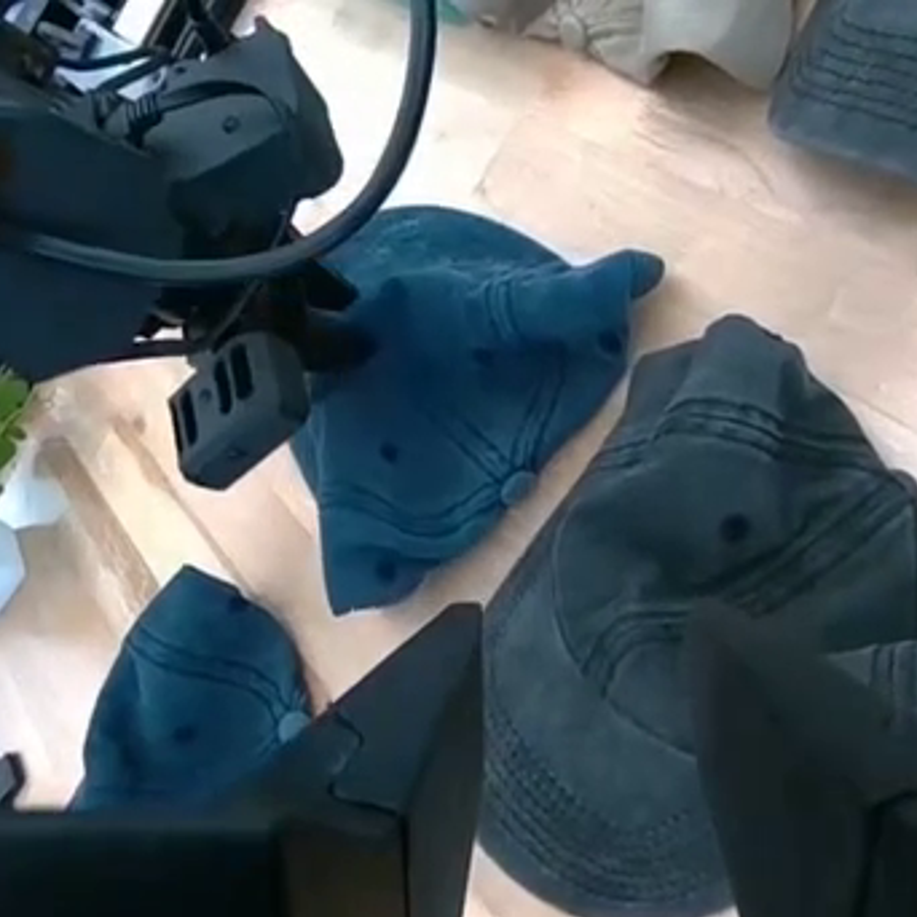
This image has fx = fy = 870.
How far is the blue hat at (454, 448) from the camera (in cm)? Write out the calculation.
Physical size: about 16.1 cm
Opposite edges: (427, 572), (504, 230)
Apparent size = sqrt((504 - 427)^2 + (572 - 230)^2) = 351 px
Distance = focal length * physical size / apparent size = 870 * 16.1 / 351 = 39.9 cm
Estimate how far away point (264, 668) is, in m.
0.429
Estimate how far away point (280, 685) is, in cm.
42.2
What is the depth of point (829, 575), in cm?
27.3
